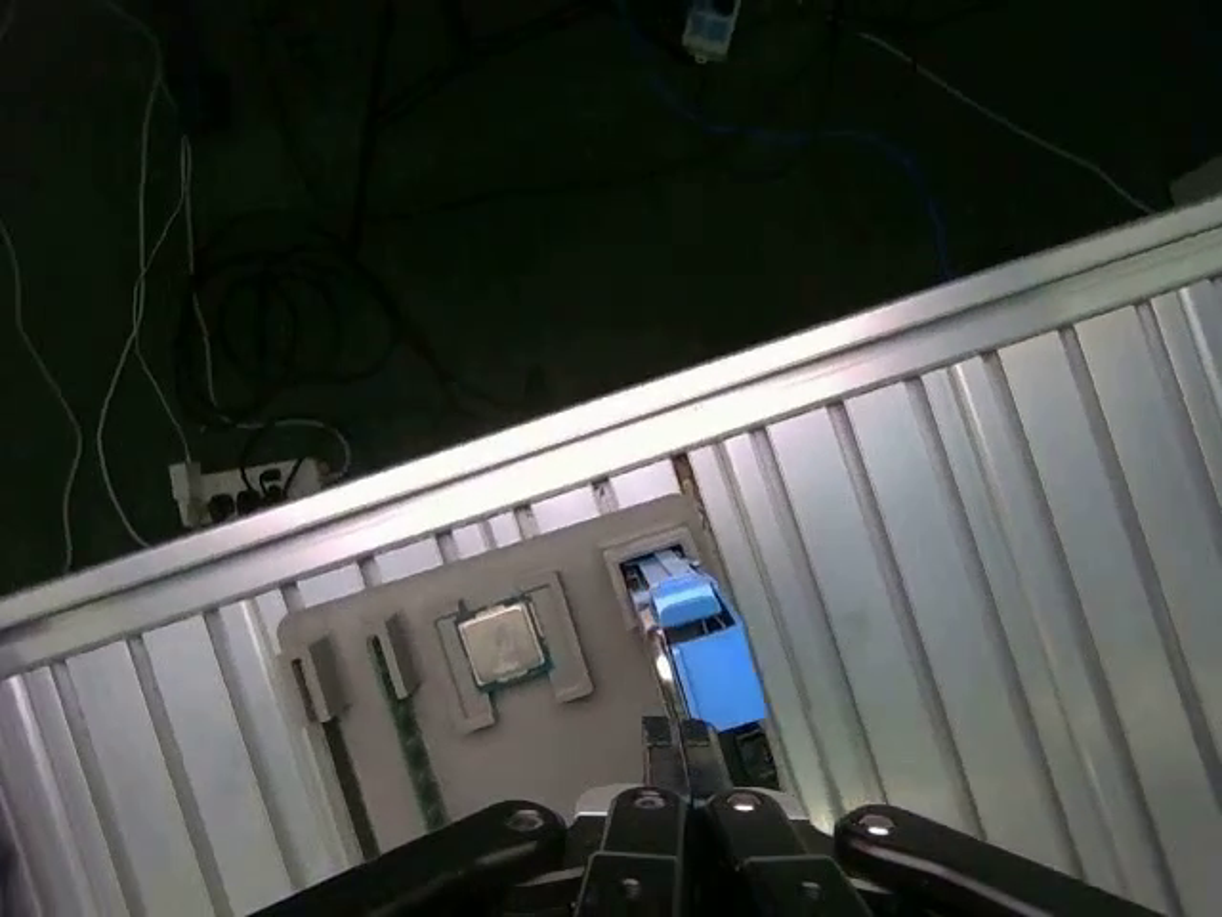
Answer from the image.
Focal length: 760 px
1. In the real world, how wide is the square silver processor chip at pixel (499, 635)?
Approximately 3.2 centimetres.
